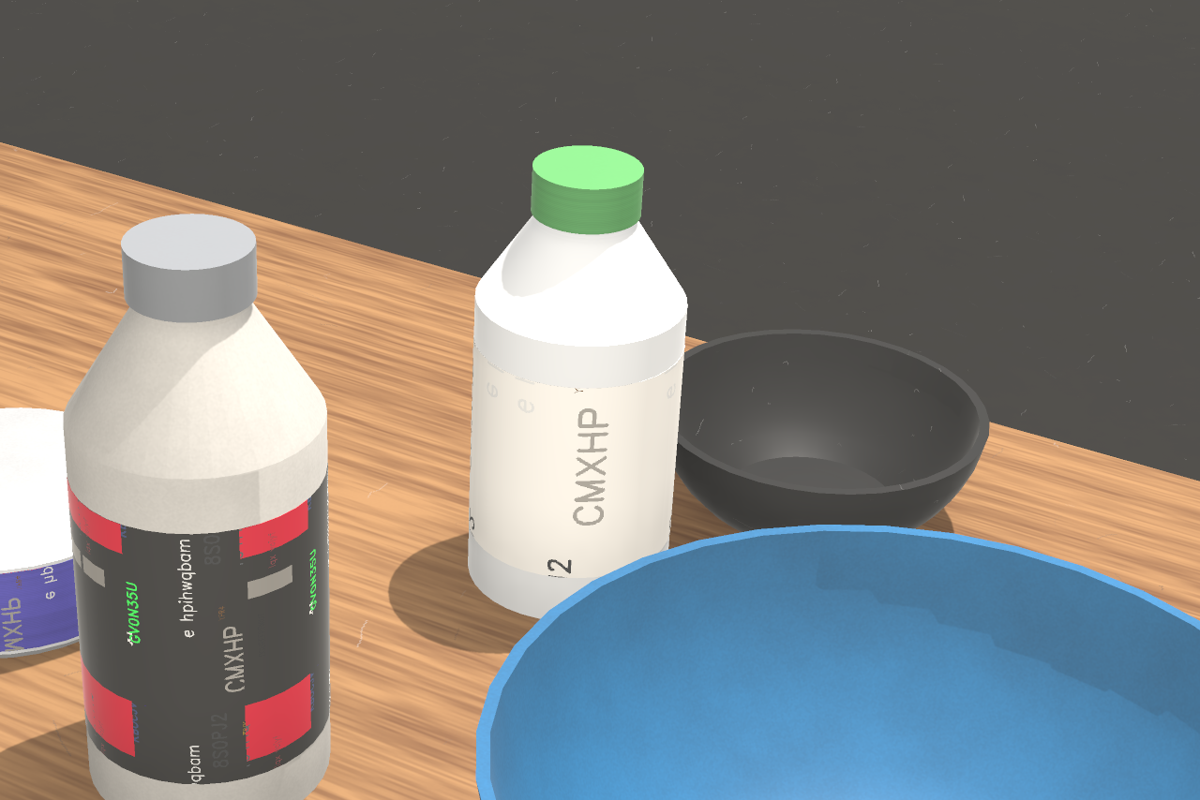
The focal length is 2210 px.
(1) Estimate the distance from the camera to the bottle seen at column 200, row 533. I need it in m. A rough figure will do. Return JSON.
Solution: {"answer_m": 0.5}
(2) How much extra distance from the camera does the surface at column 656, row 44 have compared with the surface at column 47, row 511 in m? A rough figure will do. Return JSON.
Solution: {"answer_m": 2.3}
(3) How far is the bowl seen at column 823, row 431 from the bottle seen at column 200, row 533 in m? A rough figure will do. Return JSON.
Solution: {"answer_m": 0.3}
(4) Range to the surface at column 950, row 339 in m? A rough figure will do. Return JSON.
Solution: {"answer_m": 2.2}
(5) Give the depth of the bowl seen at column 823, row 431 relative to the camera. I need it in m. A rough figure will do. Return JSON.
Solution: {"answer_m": 0.7}
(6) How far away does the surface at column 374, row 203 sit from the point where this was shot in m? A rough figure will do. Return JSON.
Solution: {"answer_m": 2.4}
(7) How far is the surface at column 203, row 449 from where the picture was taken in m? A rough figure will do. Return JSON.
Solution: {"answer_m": 0.5}
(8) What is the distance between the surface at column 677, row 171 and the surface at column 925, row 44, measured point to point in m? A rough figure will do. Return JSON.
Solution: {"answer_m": 0.6}
